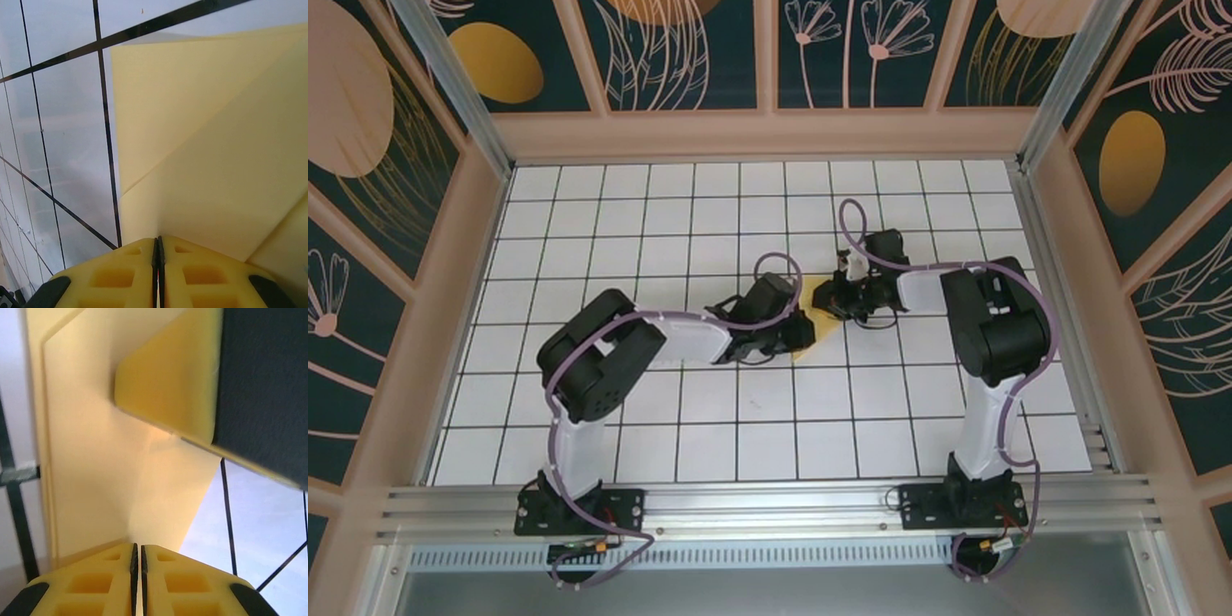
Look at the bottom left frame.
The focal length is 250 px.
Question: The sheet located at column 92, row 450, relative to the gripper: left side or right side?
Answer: left

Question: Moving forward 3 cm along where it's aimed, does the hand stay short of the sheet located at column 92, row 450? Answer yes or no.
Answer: no

